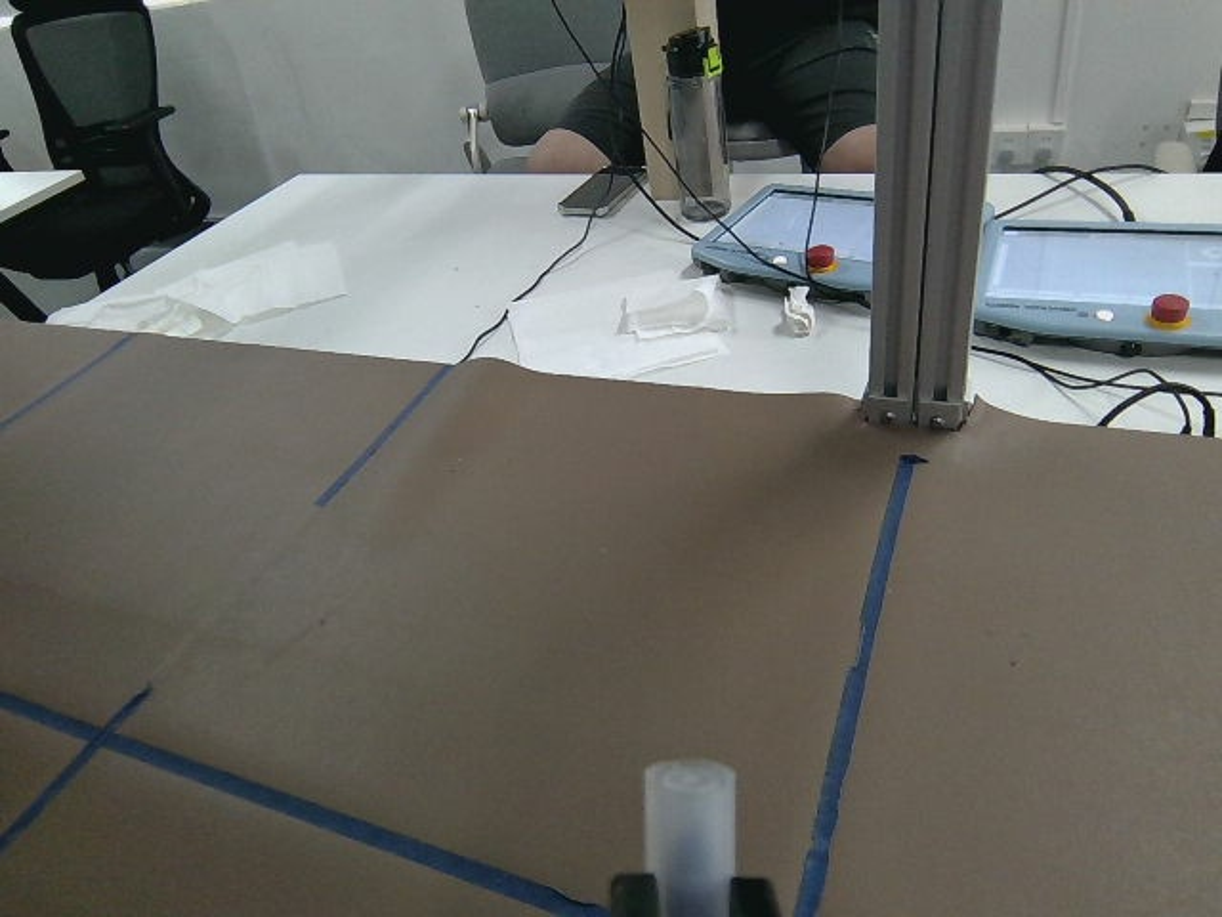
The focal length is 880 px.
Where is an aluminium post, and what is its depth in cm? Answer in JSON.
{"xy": [932, 213], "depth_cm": 51.9}
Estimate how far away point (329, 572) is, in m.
0.595
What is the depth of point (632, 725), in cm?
46.3
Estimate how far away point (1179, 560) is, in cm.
49.1
